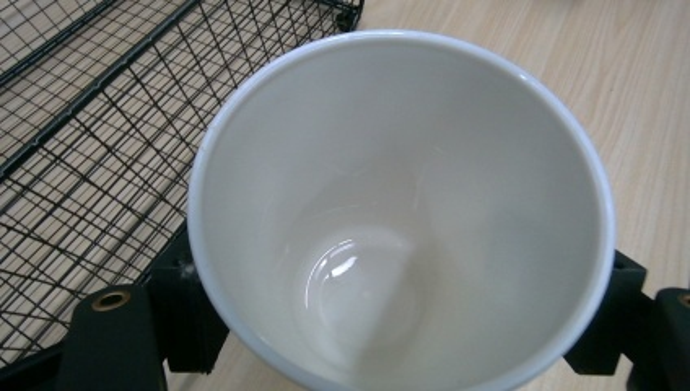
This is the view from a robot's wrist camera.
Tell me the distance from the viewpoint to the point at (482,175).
8 centimeters

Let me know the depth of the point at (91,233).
20 centimeters

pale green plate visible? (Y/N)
N

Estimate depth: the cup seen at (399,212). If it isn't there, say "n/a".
11 centimeters

